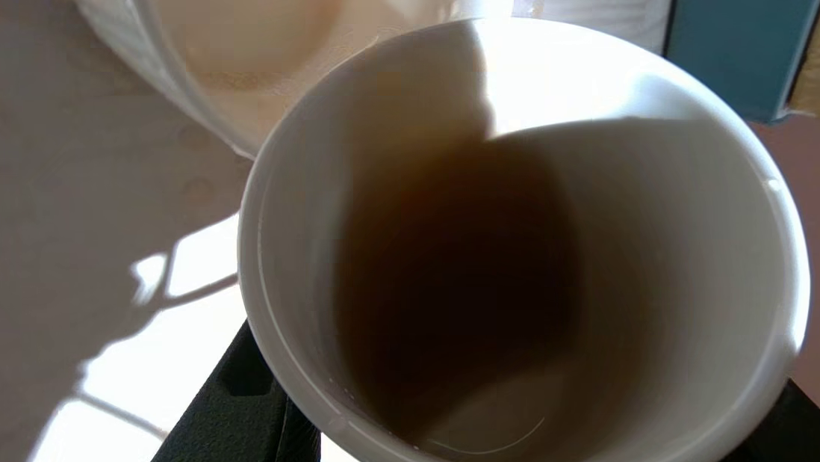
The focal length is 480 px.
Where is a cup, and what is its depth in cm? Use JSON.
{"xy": [523, 249], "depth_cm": 11.4}
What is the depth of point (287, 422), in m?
0.06
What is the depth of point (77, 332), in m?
0.19
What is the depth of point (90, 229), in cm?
17.5
